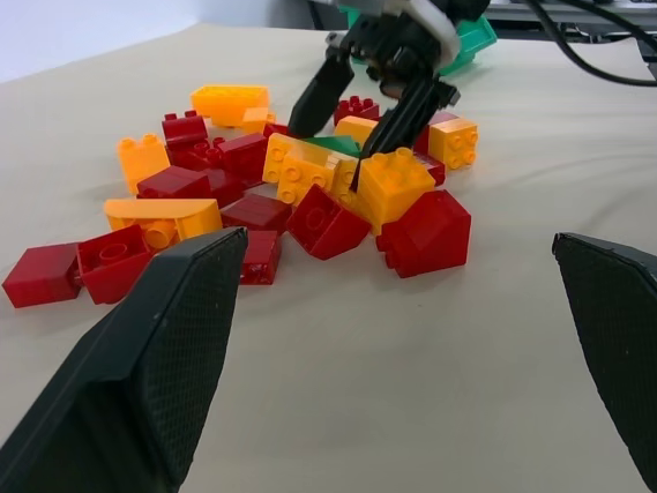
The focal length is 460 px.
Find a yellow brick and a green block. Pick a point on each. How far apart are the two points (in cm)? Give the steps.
Yellow brick: at (453, 140), depth ~ 33.1 cm
Green block: at (478, 36), depth ~ 52.5 cm
Difference across the image ~ 16.8 cm
Depth difference = 52.5 - 33.1 = 19.4 cm
Straight-line distance = sqrt(difference across the image**2 + depth difference**2) = sqrt(16.8**2 + 19.4**2) = 25.7 cm
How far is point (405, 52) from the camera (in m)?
0.27
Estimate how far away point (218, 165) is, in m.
0.33
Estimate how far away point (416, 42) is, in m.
0.27
